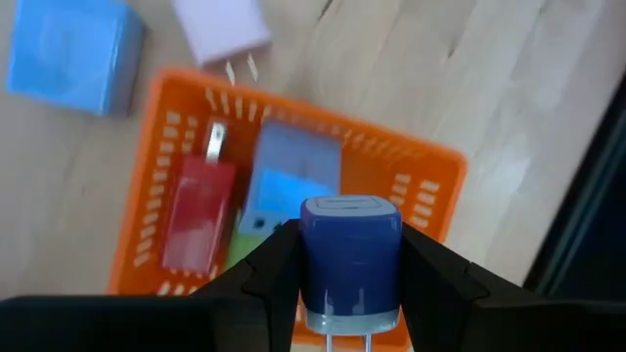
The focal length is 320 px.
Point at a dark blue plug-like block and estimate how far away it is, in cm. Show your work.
Pixel: (351, 256)
Edge pixels: (305, 273), (399, 273)
Size in the image = 399 - 305 = 94 px
Physical size: about 2.5 cm
Distance from the camera = focal length * physical size / size in the image = 320 * 2.5 / 94 = 8.5 cm
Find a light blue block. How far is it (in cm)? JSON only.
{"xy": [71, 53], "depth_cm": 14.5}
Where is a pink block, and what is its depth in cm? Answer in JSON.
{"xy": [220, 28], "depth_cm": 15.6}
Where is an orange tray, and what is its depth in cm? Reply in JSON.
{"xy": [430, 181], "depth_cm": 17.8}
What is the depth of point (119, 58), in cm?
15.4
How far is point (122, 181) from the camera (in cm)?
18.2
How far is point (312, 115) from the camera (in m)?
0.143
